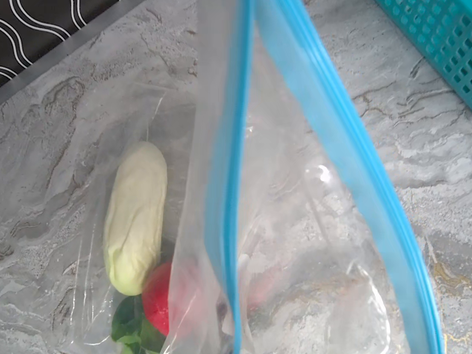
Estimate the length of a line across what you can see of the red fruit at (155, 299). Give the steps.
Real size ≈ 5.2 cm
Edges: (154, 326), (157, 267)
Apparent size = √((157 − 154)² + (326 − 267)²) = 59 px
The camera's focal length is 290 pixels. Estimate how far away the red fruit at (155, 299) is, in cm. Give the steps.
Distance = focal length × real size / apparent size = 290 × 5.2 / 59 = 25.6 cm
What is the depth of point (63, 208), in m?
0.31
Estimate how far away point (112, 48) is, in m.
0.31
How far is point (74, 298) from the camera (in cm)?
29.6
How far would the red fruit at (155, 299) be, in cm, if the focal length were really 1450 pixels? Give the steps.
Distance = focal length × real size / apparent size = 1450 × 5.2 / 59 = 127.8 cm
